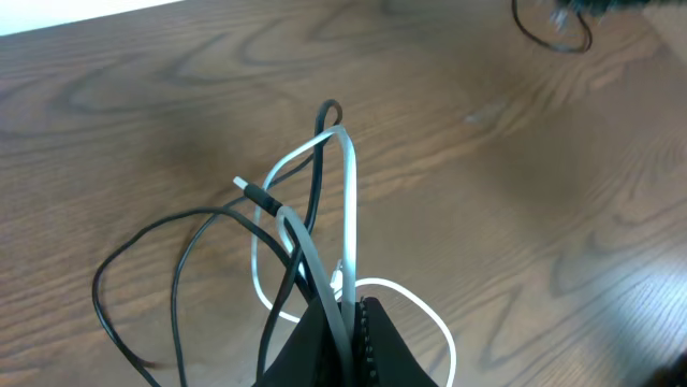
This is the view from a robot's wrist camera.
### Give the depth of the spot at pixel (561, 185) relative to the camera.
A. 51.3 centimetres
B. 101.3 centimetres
A

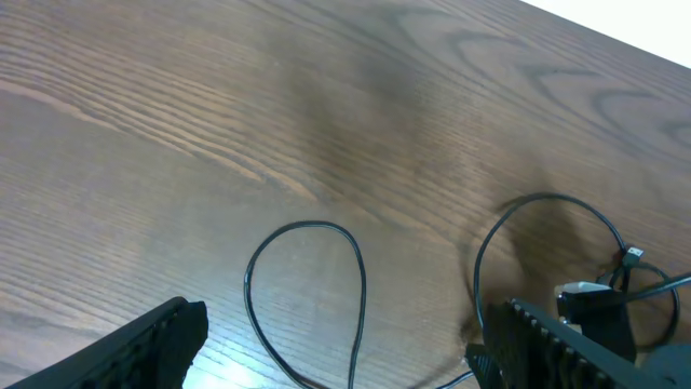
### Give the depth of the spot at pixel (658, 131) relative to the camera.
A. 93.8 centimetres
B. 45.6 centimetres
B

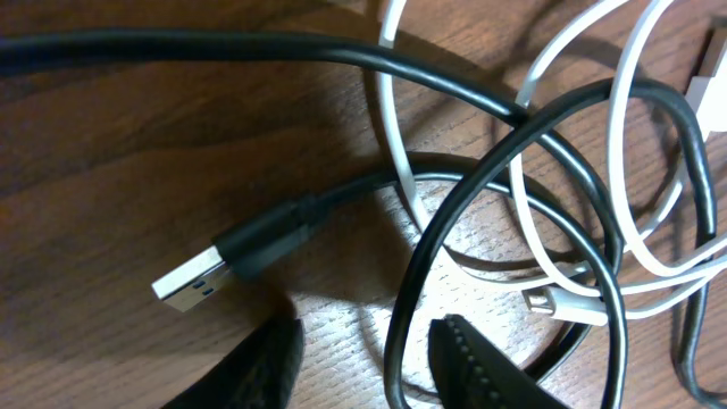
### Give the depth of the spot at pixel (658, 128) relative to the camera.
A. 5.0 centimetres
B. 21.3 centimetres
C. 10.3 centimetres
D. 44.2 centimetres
C

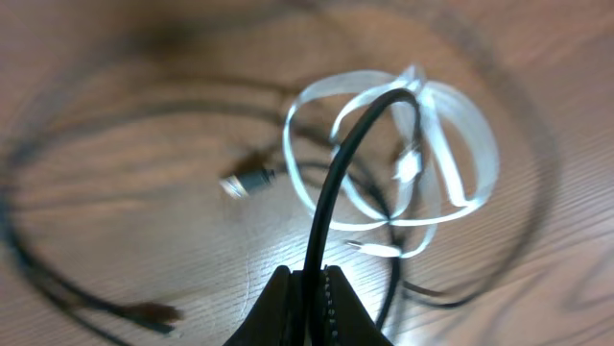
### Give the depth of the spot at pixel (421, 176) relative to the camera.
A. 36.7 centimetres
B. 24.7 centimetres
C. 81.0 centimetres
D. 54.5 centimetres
B

